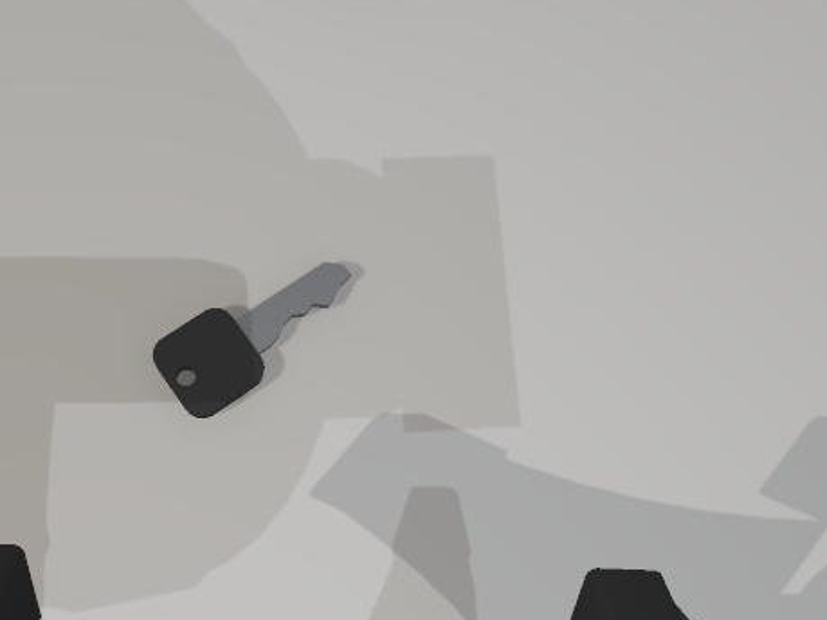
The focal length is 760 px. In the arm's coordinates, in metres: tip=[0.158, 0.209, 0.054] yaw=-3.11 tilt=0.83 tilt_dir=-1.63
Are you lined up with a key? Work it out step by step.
Key: pixel (238, 343)
Where the gripper would land, going straight down: (280, 579)
Error right in the picture: about -0.011 m
Error up in the picture: about 0.047 m
Picture right, in the arm's axes = (cos(yaw), sin(yaw)) = (cos(-3.11), sin(-3.11)) = (-1.000, -0.032)
Picture up, in the arm's axes = (-sin(yaw), cos(yaw)) = (0.032, -1.000)
Move = error right * picture right + error up * picture up = -0.011 * (-1.000, -0.032) + 0.047 * (0.032, -1.000) = (0.013, -0.047) m
Target = tip + move = (0.158, 0.209) + (0.013, -0.047) = (0.171, 0.162) m
Distance to move = sqrt(0.013^2 + (-0.047)^2) = 0.049 m
Lined up (within 0.02 m)? 0.049 >= 0.02, so no
